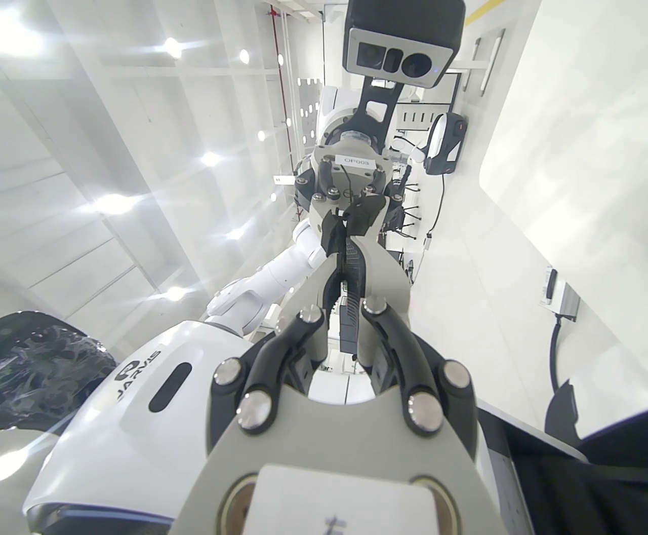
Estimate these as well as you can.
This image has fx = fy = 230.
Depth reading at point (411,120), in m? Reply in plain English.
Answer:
I'd say 3.21 m.
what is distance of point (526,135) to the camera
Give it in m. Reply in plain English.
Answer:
0.40 m, roughly.
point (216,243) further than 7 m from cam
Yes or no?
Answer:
No
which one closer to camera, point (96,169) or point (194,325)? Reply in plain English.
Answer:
Point (194,325) is closest.
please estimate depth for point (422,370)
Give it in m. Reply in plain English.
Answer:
Roughly 0.07 m.
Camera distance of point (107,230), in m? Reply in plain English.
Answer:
The camera is 3.45 m from point (107,230).
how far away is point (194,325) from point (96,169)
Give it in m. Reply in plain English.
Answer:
They're about 4.47 m apart.
